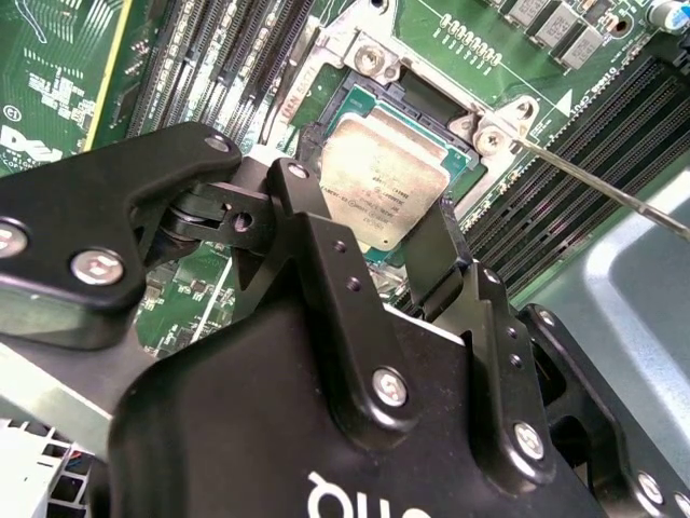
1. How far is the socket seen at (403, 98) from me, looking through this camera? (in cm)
Depth: 13.1 cm.
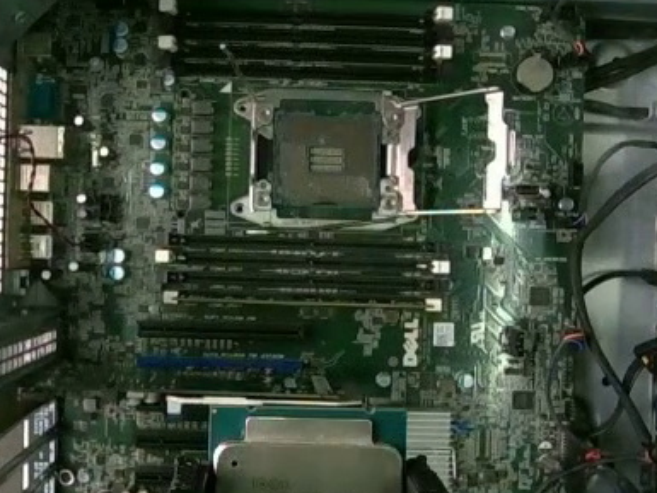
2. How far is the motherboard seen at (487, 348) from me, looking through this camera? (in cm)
Depth: 38.5 cm.
